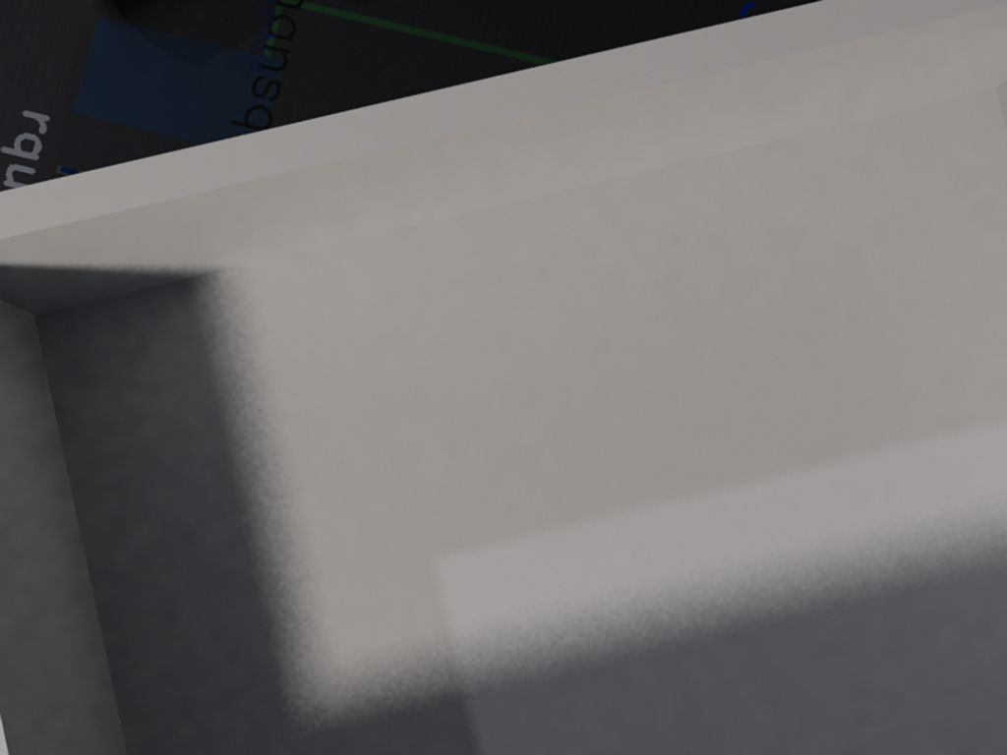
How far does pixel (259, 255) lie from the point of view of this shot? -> 305 millimetres
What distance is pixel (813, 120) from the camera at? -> 303 millimetres
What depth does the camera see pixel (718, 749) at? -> 302 millimetres
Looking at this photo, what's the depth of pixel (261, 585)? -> 305 millimetres
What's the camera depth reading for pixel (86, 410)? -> 308 millimetres
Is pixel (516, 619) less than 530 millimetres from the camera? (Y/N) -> Y
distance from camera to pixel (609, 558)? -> 306 millimetres
